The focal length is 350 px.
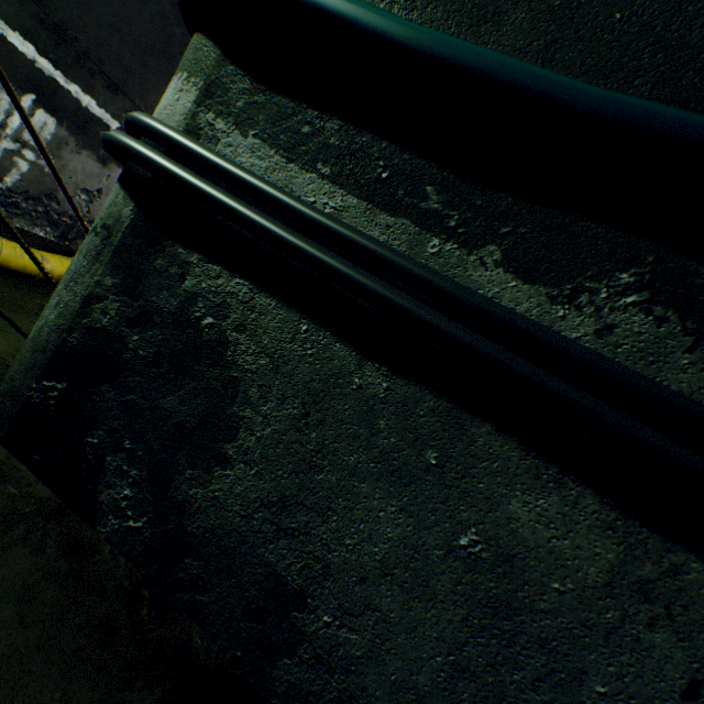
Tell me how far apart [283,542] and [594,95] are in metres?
1.30

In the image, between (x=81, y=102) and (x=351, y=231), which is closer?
(x=351, y=231)

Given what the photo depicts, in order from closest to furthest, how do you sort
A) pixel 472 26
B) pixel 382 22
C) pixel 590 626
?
pixel 590 626 < pixel 382 22 < pixel 472 26

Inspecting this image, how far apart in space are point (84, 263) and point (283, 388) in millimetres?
820

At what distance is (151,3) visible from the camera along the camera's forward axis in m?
4.50

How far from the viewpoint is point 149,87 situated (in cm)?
544

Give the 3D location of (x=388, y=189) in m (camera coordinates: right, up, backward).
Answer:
(0.10, 0.45, -0.98)

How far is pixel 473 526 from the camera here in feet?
2.75

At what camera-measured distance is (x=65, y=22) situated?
14.0 ft

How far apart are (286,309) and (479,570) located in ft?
2.70

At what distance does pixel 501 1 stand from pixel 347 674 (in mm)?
1768

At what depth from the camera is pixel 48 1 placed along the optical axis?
4.05 metres

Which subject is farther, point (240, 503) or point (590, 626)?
point (240, 503)

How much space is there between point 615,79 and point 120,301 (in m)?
1.49

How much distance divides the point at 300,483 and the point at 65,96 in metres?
6.56

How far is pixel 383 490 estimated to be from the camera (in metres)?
0.91

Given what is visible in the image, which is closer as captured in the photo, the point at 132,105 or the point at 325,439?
the point at 325,439

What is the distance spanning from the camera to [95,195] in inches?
231

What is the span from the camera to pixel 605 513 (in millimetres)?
766

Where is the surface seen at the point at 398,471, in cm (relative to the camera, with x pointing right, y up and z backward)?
(12, -31, -90)

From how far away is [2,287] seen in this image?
4.40m

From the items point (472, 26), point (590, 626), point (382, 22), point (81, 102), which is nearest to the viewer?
point (590, 626)

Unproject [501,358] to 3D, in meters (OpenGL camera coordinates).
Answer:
(0.33, -0.01, -0.78)
